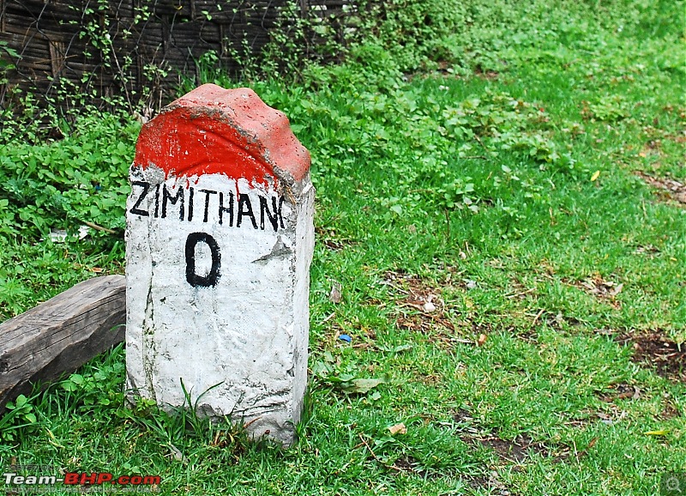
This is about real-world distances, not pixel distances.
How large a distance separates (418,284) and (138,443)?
6.97 ft

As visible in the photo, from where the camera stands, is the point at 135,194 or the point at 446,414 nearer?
the point at 135,194

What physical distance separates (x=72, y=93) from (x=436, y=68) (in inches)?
150

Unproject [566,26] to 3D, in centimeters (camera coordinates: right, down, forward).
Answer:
(274, -272, 941)

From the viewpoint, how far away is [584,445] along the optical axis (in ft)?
11.2

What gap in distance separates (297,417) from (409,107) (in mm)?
3871

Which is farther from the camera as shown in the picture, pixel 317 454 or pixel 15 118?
pixel 15 118

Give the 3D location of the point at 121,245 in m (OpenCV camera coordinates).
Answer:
(-1.28, -0.01, 4.41)

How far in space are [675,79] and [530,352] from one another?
5863 millimetres

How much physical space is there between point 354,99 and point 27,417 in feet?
13.3

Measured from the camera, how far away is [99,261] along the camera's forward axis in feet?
14.1

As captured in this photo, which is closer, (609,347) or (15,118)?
(609,347)

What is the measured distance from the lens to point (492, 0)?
360 inches

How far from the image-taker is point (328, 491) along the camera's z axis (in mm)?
2975

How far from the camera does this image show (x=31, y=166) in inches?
178

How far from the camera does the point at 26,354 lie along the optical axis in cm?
301

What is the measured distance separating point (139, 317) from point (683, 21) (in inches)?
391

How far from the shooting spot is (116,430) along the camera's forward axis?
310 centimetres

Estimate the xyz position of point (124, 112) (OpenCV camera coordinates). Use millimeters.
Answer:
(-1521, -941, 5344)

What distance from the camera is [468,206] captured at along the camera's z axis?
5.36m

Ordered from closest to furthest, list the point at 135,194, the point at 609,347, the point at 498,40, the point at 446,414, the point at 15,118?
the point at 135,194
the point at 446,414
the point at 609,347
the point at 15,118
the point at 498,40

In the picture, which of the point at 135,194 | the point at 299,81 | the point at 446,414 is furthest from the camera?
the point at 299,81

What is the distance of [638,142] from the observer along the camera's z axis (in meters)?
6.90
